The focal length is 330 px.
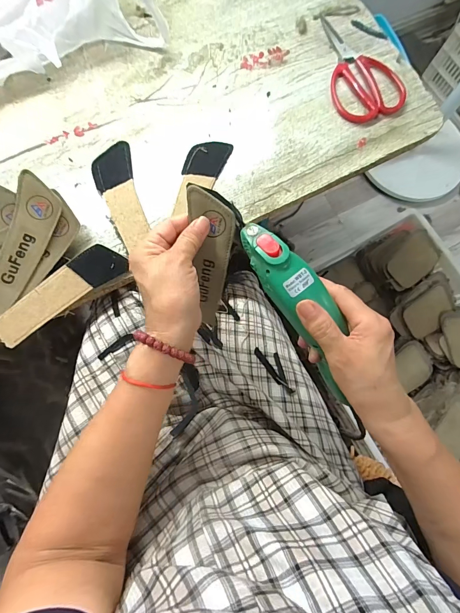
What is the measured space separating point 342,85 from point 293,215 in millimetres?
550

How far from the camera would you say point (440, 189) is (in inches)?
40.28

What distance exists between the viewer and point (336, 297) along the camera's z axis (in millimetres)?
294

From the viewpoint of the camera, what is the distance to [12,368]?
2.495ft

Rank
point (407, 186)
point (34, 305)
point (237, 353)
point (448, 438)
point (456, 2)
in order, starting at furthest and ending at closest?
point (456, 2) > point (407, 186) > point (448, 438) > point (237, 353) > point (34, 305)

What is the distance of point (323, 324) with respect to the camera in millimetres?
267

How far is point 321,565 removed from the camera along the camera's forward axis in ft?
0.629

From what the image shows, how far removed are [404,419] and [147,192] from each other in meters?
0.371

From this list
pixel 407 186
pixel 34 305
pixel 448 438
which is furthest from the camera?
pixel 407 186

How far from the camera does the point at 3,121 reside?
0.442 m

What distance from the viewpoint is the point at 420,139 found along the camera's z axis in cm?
45.1

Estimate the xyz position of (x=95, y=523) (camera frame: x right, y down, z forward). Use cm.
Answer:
(-10.3, 16.7, 25.1)

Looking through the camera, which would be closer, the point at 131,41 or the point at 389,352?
the point at 389,352

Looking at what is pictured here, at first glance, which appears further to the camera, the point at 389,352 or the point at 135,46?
the point at 135,46

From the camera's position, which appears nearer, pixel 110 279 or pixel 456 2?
pixel 110 279

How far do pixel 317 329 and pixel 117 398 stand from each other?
17.3cm

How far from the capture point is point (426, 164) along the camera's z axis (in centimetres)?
102.1

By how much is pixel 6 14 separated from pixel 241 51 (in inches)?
11.68

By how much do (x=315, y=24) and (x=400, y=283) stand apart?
53.9cm

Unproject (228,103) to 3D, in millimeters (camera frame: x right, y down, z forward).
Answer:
(-3, -282, 456)

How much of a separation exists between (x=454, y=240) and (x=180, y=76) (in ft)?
3.097

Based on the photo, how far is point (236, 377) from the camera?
0.372m

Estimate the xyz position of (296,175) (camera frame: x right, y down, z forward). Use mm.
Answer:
(88, -172, 431)
